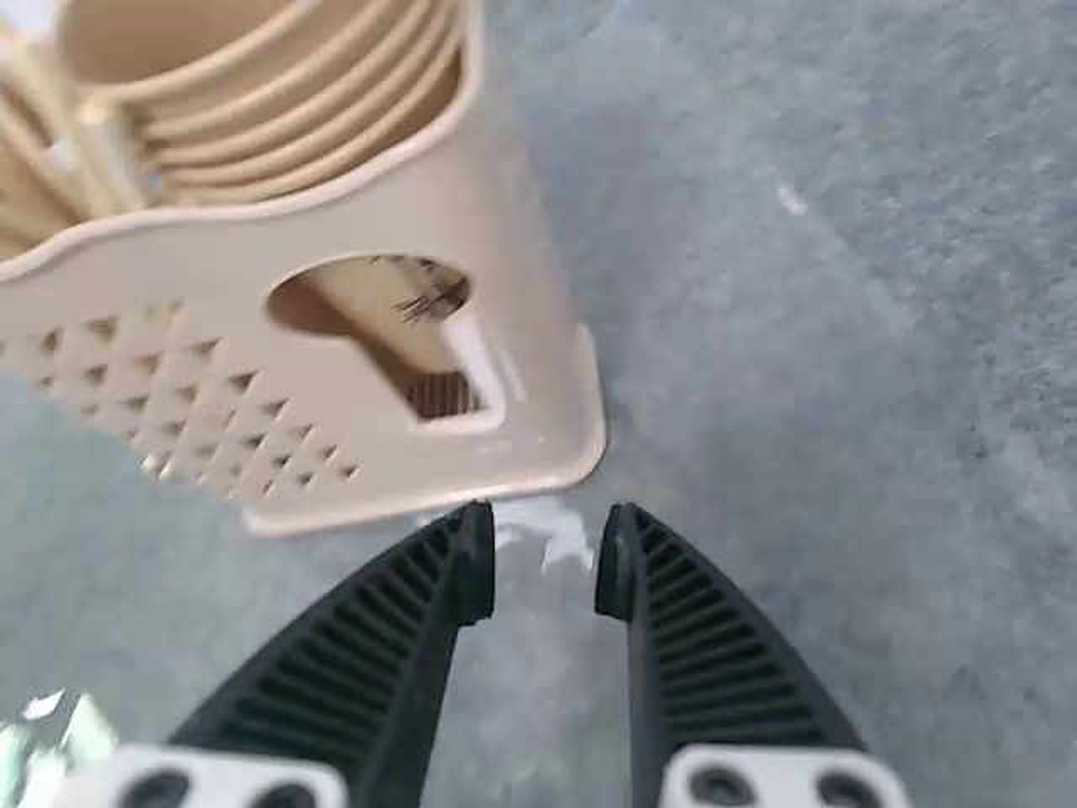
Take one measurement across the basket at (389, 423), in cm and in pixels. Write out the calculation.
Real size ≈ 13.9 cm
Edge pixels: (49, 397), (545, 234)
Size in pixels = √((545 − 49)² + (397 − 234)²) = 522 px
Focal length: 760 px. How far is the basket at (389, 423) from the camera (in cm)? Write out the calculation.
Depth = focal length × real size ÷ size in pixels = 760 × 13.9 ÷ 522 = 20.2 cm
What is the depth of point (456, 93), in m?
0.14
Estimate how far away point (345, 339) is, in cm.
19.7
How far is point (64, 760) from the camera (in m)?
0.28
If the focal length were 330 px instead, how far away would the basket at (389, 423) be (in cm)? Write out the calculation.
Depth = focal length × real size ÷ size in pixels = 330 × 13.9 ÷ 522 = 8.8 cm
